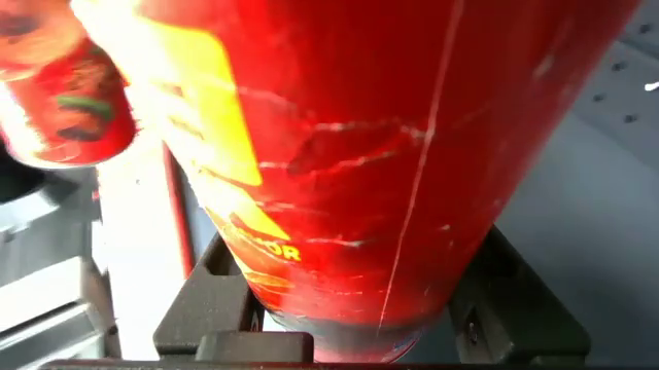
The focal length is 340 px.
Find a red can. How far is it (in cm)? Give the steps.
Position in the image: (72, 132)
Edge pixels: (40, 69), (93, 164)
Span in the image = sqrt((93 - 40)**2 + (164 - 69)**2) = 109 px
True span ~ 5.8 cm
Distance = focal length * true span / span in the image = 340 * 5.8 / 109 = 18.1 cm
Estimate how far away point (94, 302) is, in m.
0.317
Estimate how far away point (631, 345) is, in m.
0.169
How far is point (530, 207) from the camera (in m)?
0.227
